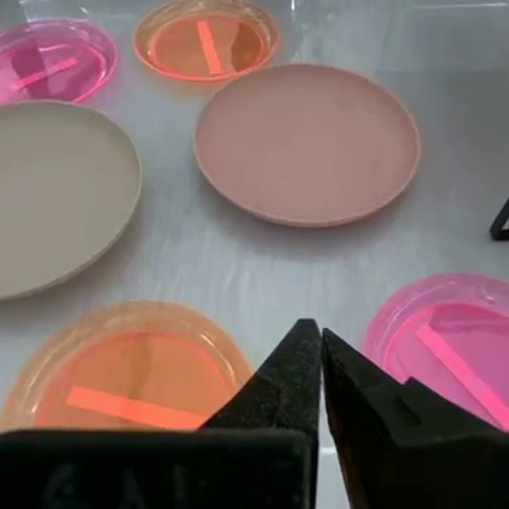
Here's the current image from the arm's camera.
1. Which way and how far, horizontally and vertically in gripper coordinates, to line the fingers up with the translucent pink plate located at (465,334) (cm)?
right 13 cm, down 11 cm
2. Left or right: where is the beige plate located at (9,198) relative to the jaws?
left
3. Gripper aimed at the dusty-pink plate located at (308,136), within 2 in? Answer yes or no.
yes
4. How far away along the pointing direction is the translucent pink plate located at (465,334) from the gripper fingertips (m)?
approx. 0.18 m
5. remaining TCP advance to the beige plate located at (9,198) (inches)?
approx. 10 in
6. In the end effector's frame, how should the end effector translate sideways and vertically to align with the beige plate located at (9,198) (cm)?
left 22 cm, down 3 cm
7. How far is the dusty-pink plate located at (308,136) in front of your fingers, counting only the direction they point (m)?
approx. 0.33 m
